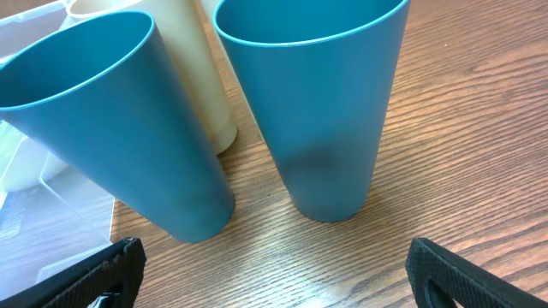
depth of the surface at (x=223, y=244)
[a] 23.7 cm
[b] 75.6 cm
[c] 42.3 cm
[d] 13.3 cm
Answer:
a
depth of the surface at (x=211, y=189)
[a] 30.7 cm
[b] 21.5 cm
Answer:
b
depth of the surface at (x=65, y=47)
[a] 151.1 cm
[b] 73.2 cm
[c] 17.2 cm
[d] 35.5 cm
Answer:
c
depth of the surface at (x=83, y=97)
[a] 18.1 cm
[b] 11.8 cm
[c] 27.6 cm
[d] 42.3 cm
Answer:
b
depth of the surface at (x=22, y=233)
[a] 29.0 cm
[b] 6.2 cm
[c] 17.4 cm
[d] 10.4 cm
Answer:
a
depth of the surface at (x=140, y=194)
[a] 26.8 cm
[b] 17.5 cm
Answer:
b
